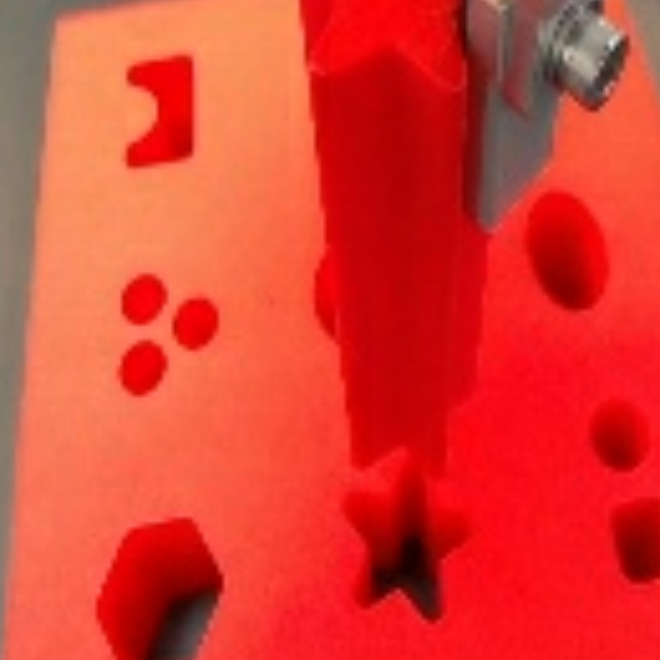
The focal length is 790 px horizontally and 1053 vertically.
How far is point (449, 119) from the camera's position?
0.405ft

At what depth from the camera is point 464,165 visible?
0.136 meters

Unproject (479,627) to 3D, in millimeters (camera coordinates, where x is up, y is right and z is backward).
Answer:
(-62, 42, -219)

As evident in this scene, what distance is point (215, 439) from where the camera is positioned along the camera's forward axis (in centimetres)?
25.0

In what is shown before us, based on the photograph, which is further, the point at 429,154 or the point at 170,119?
the point at 170,119

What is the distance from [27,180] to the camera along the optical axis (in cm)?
36.3

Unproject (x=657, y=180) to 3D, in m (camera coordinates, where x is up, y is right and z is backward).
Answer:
(0.040, 0.117, -0.273)

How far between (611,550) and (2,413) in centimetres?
22.8

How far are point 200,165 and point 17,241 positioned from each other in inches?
4.15

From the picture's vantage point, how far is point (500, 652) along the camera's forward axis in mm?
216

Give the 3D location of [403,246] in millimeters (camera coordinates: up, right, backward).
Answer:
(12, 14, -146)

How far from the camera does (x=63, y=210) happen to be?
290 mm

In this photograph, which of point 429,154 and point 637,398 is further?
point 637,398

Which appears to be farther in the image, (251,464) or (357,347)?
(251,464)

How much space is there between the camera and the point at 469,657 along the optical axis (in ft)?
0.711

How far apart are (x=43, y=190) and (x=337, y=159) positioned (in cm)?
19.2

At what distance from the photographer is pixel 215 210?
11.19 inches

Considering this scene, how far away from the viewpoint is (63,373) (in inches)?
10.36

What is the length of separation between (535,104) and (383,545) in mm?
156

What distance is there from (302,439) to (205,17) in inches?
5.82

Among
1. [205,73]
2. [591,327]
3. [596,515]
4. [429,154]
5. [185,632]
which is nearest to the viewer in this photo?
[429,154]

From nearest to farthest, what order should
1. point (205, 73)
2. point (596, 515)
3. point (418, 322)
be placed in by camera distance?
1. point (418, 322)
2. point (596, 515)
3. point (205, 73)

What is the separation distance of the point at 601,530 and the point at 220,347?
0.413ft
